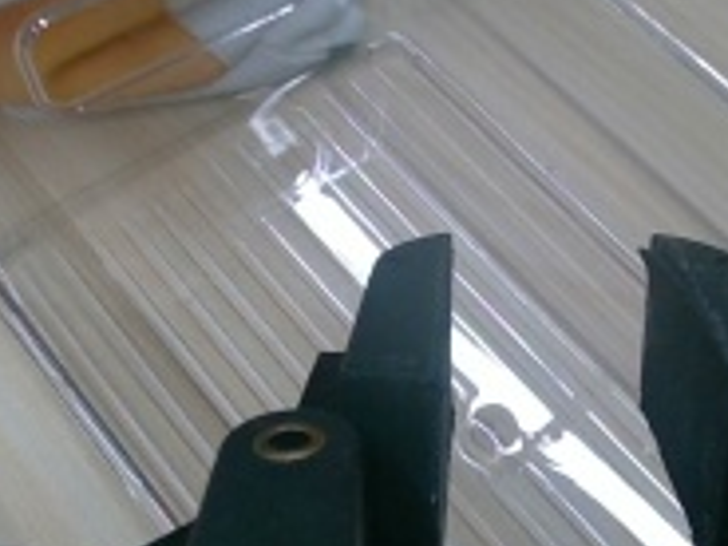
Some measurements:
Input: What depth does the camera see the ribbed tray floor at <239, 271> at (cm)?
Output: Approximately 25.2 centimetres.
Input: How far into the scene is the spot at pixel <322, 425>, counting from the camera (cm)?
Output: 6.9 centimetres, roughly.
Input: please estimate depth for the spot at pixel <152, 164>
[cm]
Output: About 26.8 centimetres from the camera.
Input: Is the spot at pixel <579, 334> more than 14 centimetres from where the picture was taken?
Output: Yep.
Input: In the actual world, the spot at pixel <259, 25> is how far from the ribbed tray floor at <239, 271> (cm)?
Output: Around 7.7 centimetres.
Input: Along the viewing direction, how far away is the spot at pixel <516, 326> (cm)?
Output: I'd estimate 24.8 centimetres.
